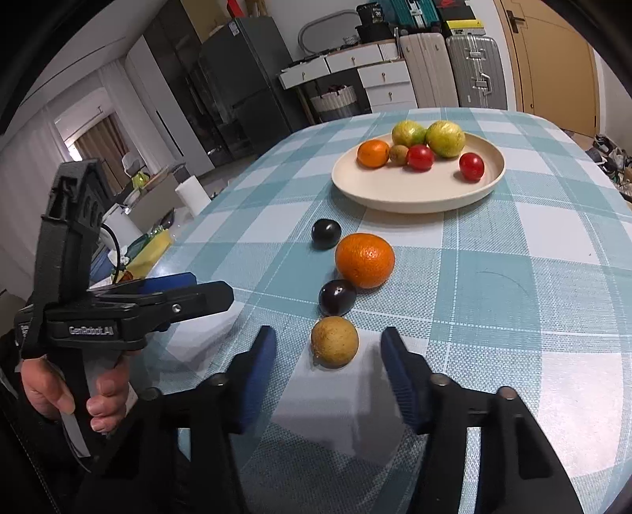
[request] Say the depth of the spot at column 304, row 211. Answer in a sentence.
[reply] The spot at column 304, row 211 sits 27.2 cm from the camera.
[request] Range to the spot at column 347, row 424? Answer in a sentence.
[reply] The spot at column 347, row 424 is at a depth of 11.2 cm.
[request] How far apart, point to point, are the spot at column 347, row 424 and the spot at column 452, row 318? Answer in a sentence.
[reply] The straight-line distance between the spot at column 347, row 424 and the spot at column 452, row 318 is 8.7 cm.
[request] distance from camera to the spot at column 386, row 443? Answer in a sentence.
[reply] The z-distance from the camera to the spot at column 386, row 443 is 9.9 cm.
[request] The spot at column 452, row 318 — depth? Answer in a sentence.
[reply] In camera coordinates, the spot at column 452, row 318 has a depth of 13.2 cm.
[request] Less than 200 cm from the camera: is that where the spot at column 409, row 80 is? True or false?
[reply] True
